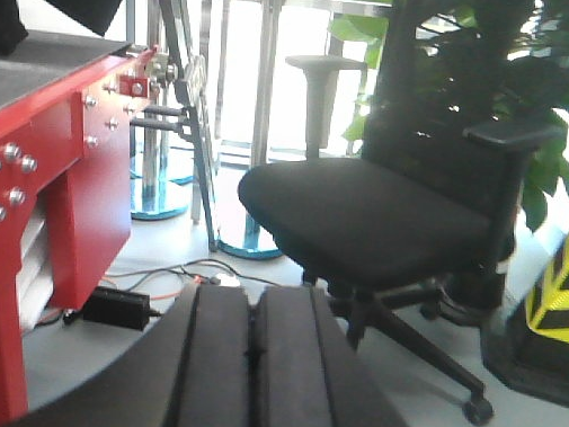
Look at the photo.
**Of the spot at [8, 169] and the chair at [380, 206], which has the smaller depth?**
The spot at [8, 169], I think.

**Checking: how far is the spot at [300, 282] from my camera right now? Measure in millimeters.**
1754mm.

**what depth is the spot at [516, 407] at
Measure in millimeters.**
1384mm or so.

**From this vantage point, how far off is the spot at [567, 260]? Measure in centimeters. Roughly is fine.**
Somewhere near 139cm.

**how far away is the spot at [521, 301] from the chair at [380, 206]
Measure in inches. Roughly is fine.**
Looks like 26in.

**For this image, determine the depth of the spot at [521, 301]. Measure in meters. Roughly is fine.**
The spot at [521, 301] sits about 1.62m away.

